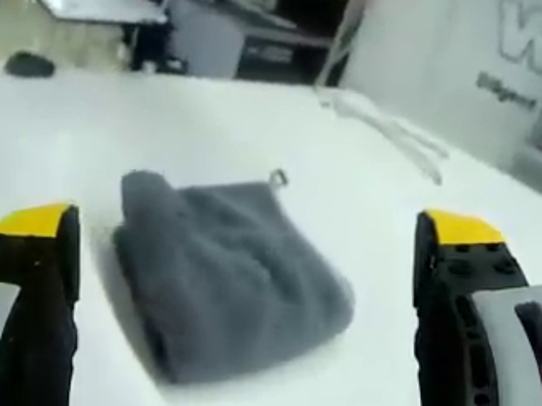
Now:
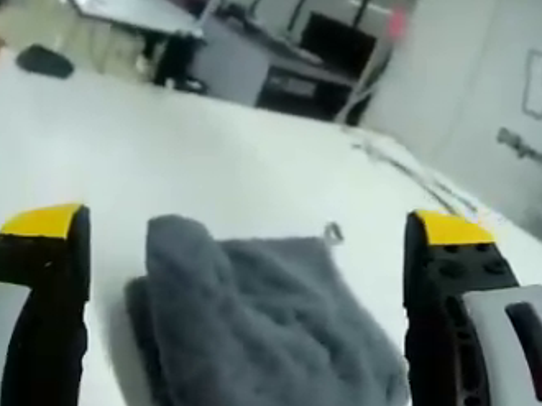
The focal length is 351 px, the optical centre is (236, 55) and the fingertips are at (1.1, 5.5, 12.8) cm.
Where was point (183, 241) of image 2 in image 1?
[147, 190]
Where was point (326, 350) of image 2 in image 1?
[266, 270]
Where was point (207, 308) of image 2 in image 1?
[167, 237]
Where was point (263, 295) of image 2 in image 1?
[215, 228]
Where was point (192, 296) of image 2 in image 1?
[155, 229]
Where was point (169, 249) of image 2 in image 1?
[137, 196]
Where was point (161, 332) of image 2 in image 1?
[137, 260]
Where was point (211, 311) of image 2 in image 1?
[169, 238]
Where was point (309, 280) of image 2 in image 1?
[254, 215]
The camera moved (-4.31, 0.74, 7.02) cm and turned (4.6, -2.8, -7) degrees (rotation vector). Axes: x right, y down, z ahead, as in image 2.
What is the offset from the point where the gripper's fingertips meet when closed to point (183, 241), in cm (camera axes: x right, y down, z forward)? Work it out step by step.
Match in image 1: (147, 190)
Lens distortion: too large to triangulate
Depth by eye ~ 20.3 cm
Right of the camera ~ -3.5 cm
Down from the camera ~ 12.1 cm
From the fingertips = (right, down, depth) - fingertips = (-3.5, 12.1, 20.3) - (1.1, 5.5, 12.8) = (-4.6, 6.6, 7.5) cm
Between the fingers? no
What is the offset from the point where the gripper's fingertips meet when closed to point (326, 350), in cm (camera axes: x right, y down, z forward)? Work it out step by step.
Match in image 1: (266, 270)
Lens distortion: too large to triangulate
Depth by eye ~ 16.3 cm
Right of the camera ~ 5.8 cm
Down from the camera ~ 19.4 cm
From the fingertips = (right, down, depth) - fingertips = (5.8, 19.4, 16.3) - (1.1, 5.5, 12.8) = (4.7, 13.9, 3.5) cm
Between the fingers? no
